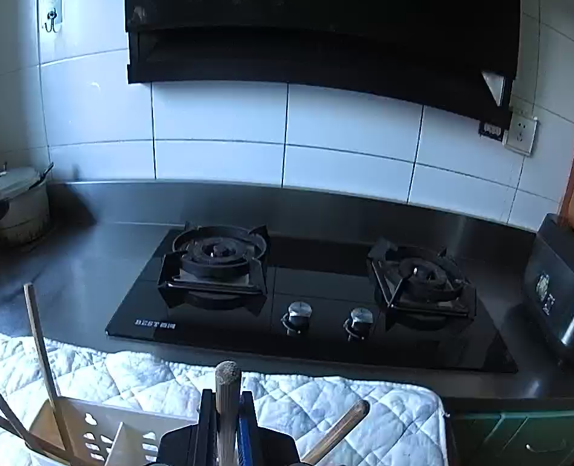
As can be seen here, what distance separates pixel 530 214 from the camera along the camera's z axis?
0.934 m

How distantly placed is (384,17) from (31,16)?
882 mm

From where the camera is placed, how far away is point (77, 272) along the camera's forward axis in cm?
70.2

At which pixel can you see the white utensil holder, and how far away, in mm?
(95, 441), 256 mm

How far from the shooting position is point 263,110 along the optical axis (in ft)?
2.832

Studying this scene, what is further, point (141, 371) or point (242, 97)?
point (242, 97)

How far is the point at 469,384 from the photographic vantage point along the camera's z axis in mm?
529

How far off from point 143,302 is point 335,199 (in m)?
0.523

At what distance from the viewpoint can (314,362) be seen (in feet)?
1.790

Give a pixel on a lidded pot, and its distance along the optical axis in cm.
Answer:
[17, 206], 74.4 cm

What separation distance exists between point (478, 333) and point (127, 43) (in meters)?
1.011

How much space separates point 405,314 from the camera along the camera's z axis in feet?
2.241

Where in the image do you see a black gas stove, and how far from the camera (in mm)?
[314, 283], 752 mm

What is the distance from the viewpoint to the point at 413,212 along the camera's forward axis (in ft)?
3.048

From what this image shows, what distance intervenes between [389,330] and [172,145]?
665 millimetres

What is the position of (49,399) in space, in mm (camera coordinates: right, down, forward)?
(-185, 126, 228)

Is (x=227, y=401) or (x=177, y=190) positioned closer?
(x=227, y=401)

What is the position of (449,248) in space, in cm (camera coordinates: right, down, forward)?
(44.6, 2.5, 95.7)

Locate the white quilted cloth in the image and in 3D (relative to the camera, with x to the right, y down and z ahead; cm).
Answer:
(342, 399), at (7.8, 21.1, 44.8)

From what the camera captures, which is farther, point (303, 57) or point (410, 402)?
point (303, 57)

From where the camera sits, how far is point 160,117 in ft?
2.843
